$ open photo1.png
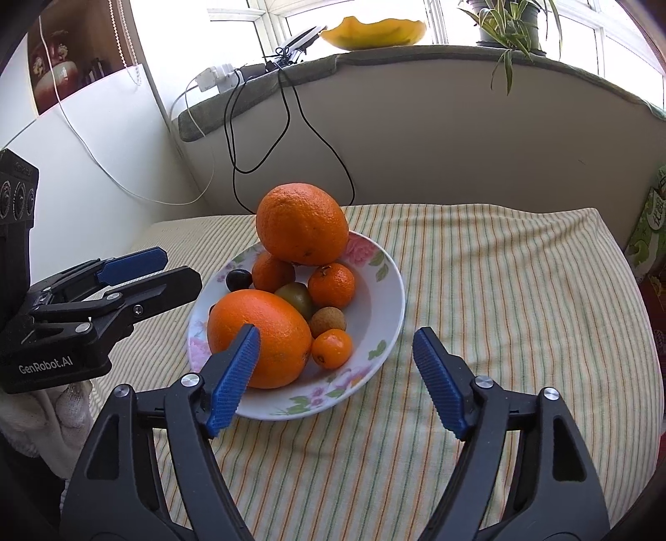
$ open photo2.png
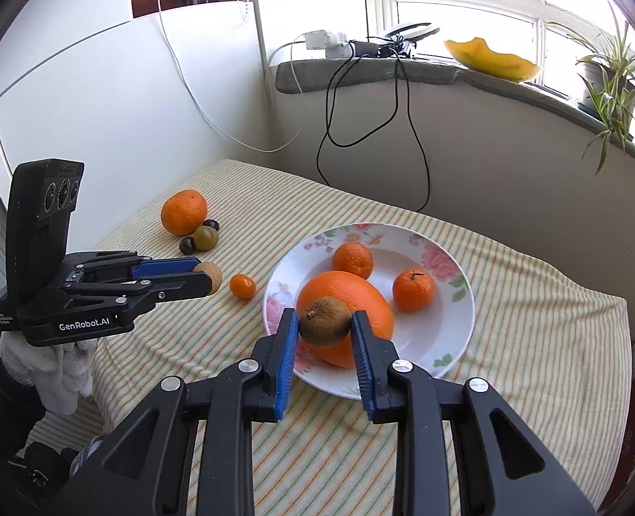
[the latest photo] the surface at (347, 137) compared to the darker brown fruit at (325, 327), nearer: the darker brown fruit at (325, 327)
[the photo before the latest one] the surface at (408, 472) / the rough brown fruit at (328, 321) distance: 115 mm
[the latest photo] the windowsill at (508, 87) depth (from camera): 252 mm
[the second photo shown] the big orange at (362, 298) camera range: 163 mm
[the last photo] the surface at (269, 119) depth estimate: 610 mm
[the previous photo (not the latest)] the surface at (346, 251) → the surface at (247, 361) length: 145 mm
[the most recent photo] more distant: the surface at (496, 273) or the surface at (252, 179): the surface at (252, 179)
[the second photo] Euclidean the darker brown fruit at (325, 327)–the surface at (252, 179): 384 mm
